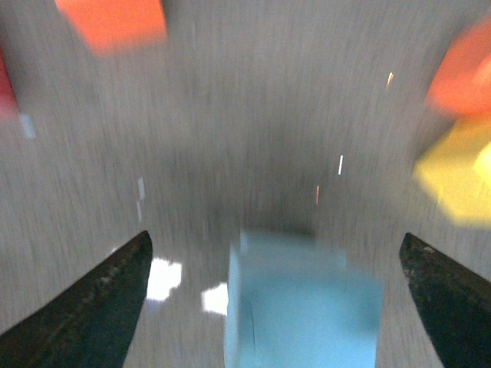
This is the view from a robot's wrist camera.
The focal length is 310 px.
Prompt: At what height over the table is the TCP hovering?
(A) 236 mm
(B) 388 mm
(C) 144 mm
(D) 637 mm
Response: C

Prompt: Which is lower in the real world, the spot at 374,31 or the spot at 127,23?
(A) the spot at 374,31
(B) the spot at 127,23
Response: A

